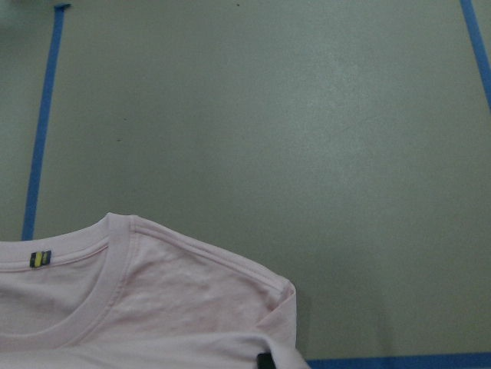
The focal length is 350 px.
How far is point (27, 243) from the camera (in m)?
0.291
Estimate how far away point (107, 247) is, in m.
0.282
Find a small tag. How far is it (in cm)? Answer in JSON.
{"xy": [41, 257], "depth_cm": 28.4}
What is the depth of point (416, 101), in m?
0.302
